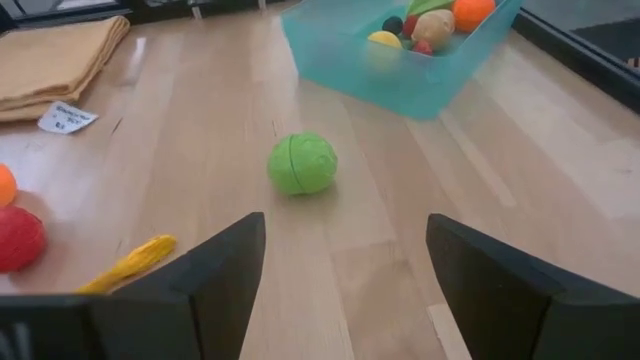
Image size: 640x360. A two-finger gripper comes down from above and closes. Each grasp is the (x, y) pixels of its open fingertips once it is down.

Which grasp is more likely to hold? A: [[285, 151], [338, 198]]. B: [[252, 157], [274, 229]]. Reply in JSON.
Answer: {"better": "A", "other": "slips"}

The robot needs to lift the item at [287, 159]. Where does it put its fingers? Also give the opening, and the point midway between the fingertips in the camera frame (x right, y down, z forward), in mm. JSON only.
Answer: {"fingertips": [[248, 181], [360, 172]], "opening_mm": 90, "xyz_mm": [-12, 0, 259]}

